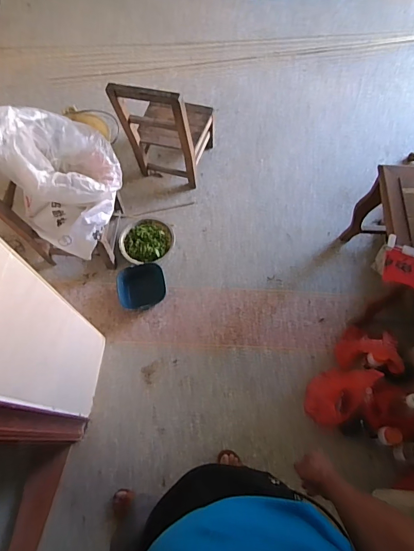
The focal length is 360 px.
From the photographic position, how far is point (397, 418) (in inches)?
51.16

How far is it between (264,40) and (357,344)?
2065 mm

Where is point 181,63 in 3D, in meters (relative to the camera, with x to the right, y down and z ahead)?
(-0.157, -1.306, 2.246)

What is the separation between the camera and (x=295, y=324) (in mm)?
1583

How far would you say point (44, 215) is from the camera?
1471 millimetres

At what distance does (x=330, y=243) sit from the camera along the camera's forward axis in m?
1.732

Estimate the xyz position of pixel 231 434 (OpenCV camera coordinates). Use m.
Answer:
(0.095, 0.619, 1.405)

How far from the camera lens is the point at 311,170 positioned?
6.373ft

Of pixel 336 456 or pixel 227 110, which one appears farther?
pixel 227 110

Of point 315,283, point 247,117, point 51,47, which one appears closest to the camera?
point 315,283

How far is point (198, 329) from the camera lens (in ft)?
5.201

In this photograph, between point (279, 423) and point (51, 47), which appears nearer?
point (279, 423)

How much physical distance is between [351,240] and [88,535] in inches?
64.06

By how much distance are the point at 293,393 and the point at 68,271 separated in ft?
3.749

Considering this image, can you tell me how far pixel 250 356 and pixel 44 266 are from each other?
1057 mm

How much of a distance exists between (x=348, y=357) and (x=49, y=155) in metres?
1.381

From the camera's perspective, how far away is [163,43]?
7.687 ft

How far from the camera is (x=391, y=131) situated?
82.14 inches

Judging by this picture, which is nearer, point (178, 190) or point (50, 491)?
point (50, 491)

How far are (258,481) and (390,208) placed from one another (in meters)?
1.041

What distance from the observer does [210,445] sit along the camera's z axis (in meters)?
1.388

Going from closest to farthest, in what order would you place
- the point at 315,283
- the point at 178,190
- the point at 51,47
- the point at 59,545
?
the point at 59,545 < the point at 315,283 < the point at 178,190 < the point at 51,47

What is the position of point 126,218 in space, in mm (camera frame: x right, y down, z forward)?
(-391, -278, 1765)
